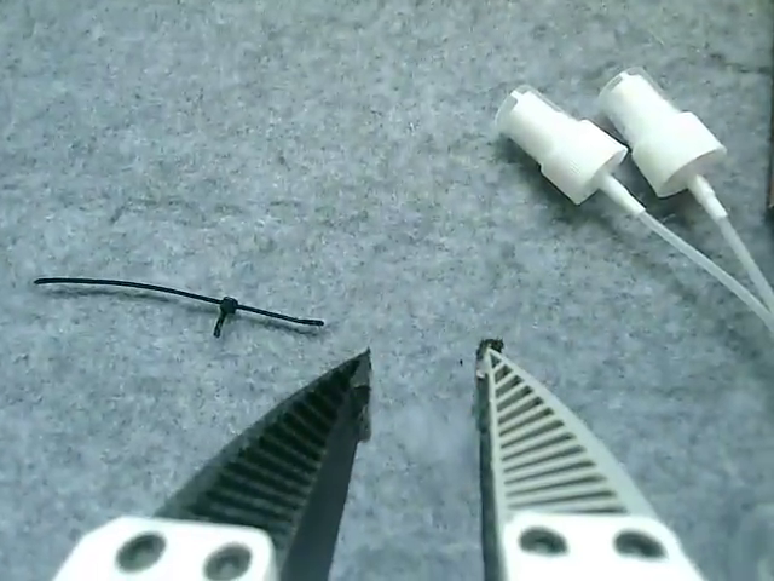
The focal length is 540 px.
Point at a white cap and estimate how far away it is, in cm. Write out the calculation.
Position in the image: (576, 154)
Edge pixels: (507, 97), (603, 177)
Apparent size = √((603 - 507)² + (177 - 97)²) = 125 px
Physical size ≈ 4.4 cm
Depth = focal length × physical size / apparent size = 540 × 4.4 / 125 = 19.0 cm
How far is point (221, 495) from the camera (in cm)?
8.9
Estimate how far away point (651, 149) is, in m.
0.175
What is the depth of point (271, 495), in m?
0.090
